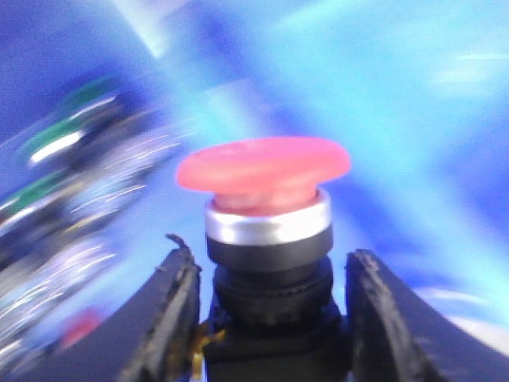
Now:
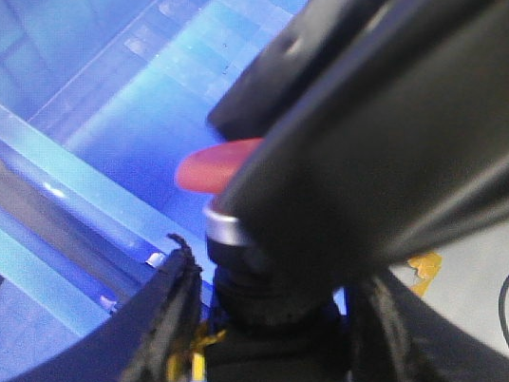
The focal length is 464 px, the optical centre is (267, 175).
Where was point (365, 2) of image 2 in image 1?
out of view
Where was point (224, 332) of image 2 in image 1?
moved
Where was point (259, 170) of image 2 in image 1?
moved
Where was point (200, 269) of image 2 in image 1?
on the gripper
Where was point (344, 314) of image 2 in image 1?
on the gripper
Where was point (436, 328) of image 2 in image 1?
on the gripper
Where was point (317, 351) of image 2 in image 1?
moved
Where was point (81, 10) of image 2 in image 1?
out of view
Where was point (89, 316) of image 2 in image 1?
hidden
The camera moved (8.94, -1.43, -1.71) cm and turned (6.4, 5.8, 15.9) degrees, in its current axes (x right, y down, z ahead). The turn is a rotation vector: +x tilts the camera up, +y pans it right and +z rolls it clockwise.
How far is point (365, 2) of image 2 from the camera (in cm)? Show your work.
In image 1: out of view, so can't triangulate
Depth ≈ 12.1 cm
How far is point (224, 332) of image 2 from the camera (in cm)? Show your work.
In image 1: it moved, so can't triangulate
Depth ≈ 9.3 cm
